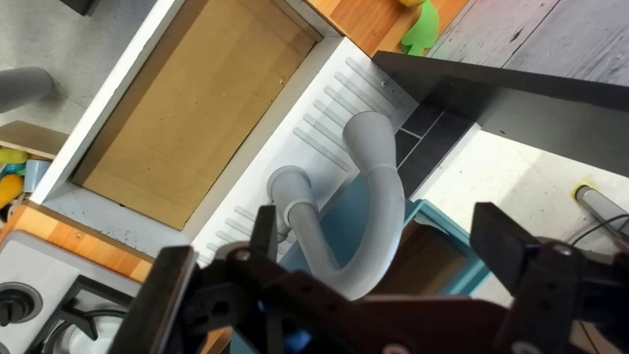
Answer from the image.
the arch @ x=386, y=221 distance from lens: 20.3 centimetres
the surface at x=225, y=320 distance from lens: 11.5 centimetres
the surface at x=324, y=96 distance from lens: 38.3 centimetres
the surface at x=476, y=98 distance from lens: 26.4 centimetres
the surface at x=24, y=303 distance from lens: 36.6 centimetres
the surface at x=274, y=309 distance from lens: 9.1 centimetres
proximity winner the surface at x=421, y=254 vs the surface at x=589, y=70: the surface at x=589, y=70
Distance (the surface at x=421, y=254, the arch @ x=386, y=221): 14.7 centimetres
